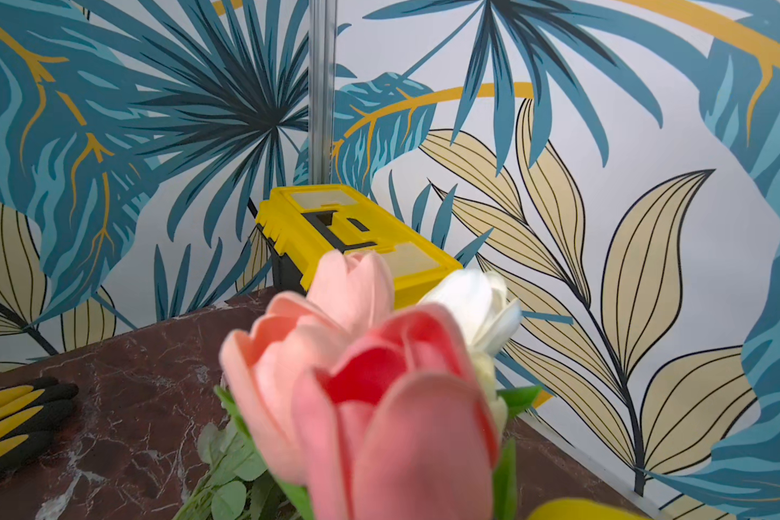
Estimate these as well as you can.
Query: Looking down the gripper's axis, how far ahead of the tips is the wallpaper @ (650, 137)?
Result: Around 330 millimetres to go.
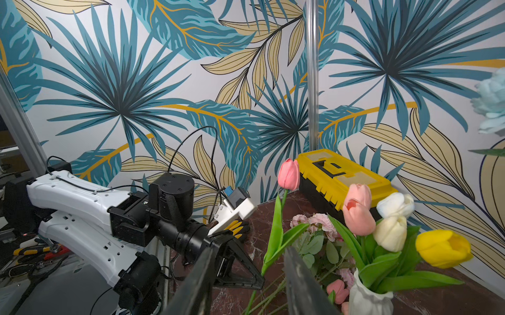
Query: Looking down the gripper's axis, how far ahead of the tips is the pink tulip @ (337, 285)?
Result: Around 176 millimetres to go.
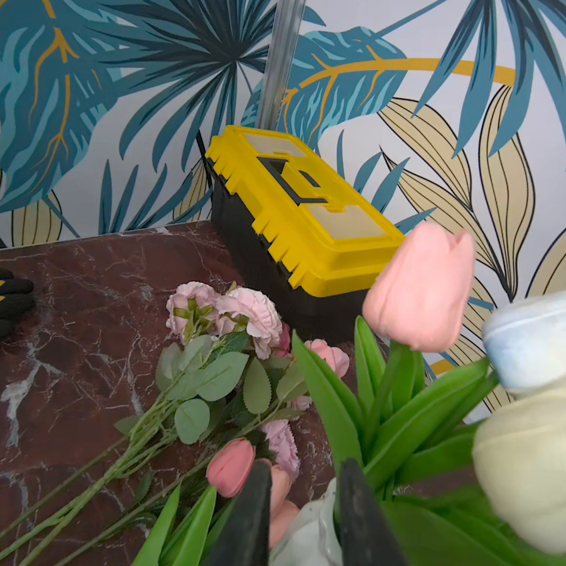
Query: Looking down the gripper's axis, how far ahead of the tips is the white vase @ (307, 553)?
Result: Around 37 millimetres to go.
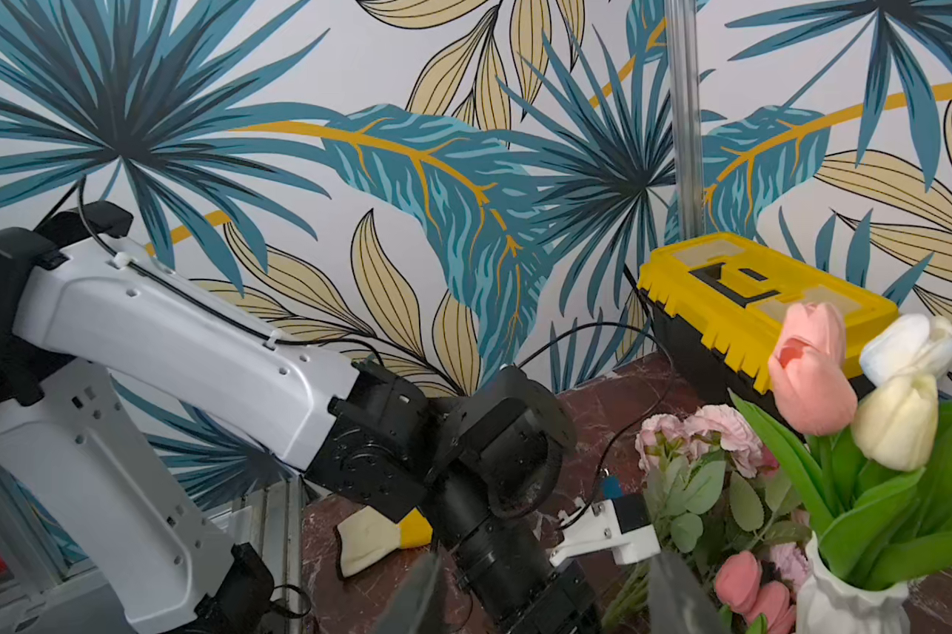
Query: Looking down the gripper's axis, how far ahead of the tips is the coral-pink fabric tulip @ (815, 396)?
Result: Around 121 millimetres to go.
